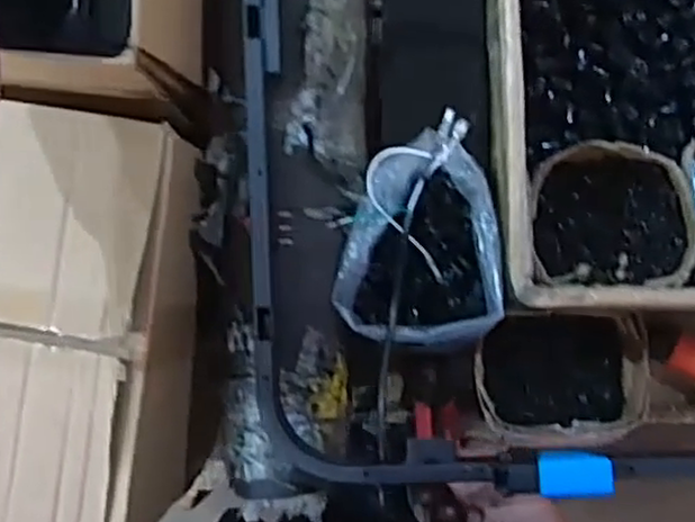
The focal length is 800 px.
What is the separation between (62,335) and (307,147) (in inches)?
9.42

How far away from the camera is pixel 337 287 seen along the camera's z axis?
68.3cm

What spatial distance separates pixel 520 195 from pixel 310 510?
31.9 cm

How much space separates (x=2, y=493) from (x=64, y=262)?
0.184 meters

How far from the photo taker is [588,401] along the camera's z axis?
31.81 inches

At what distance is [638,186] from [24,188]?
0.543m

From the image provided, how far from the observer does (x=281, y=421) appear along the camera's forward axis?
2.131 ft

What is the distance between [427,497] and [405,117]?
1.269 feet

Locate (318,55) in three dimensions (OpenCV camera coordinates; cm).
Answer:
(-2.2, -16.5, 65.4)

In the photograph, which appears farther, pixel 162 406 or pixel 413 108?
pixel 413 108

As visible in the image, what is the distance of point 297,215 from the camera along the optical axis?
2.152 feet

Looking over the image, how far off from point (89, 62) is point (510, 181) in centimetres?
33.2

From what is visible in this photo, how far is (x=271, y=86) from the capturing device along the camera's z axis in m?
0.644

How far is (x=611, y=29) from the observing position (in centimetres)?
76.8

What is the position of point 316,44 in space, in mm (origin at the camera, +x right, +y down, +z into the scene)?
(-24, -173, 653)

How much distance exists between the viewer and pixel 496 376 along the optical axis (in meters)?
0.825

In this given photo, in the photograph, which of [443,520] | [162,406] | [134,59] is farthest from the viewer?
[443,520]

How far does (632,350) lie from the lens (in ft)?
2.587

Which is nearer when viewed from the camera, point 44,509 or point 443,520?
point 44,509

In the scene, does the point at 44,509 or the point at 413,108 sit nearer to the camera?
the point at 44,509

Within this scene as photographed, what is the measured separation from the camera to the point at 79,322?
628mm

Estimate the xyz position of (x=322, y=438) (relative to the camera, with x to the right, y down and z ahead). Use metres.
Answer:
(-0.020, 0.149, 0.676)

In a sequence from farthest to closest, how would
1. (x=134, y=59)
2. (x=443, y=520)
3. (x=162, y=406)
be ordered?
(x=443, y=520) → (x=162, y=406) → (x=134, y=59)
